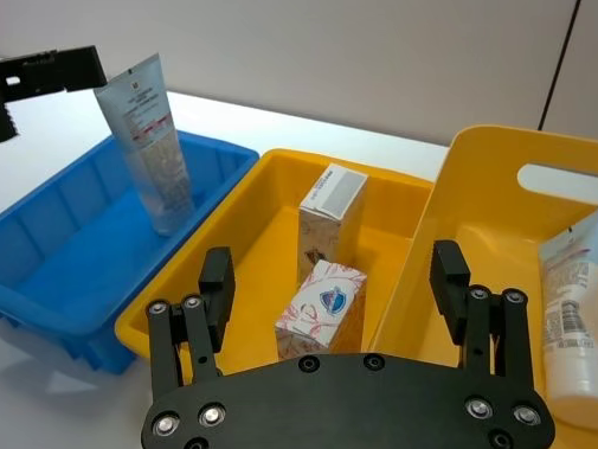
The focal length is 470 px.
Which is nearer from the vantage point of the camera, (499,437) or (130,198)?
(499,437)

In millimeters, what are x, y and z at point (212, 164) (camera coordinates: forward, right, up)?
(492, -91, 64)

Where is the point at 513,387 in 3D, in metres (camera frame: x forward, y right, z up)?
(0.109, 0.051, -0.039)

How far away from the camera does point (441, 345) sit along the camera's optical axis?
370mm

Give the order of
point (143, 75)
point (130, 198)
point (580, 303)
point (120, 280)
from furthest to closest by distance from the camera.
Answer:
point (130, 198) > point (120, 280) > point (143, 75) > point (580, 303)

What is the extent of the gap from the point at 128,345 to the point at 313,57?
39.9 centimetres

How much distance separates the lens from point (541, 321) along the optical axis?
36.9cm

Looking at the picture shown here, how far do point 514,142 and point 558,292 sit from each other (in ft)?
0.410

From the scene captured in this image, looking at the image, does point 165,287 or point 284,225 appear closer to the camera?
point 165,287

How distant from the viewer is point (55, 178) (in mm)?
475

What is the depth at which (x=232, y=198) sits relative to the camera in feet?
1.385

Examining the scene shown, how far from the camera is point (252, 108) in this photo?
0.669 metres

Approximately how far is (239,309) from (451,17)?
35.3 cm

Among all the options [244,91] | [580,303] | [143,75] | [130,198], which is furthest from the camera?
[244,91]

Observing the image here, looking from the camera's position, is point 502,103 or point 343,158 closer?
point 502,103

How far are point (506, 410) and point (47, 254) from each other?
1.614 ft

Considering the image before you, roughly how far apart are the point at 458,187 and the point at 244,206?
0.652 ft

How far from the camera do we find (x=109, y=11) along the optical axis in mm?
666

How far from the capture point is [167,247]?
1.248 feet

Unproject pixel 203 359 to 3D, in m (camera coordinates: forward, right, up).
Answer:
(0.137, -0.028, -0.039)

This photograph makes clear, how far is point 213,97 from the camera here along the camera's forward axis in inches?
27.10

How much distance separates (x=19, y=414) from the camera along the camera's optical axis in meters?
0.369

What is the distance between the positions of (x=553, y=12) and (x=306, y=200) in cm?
29.4
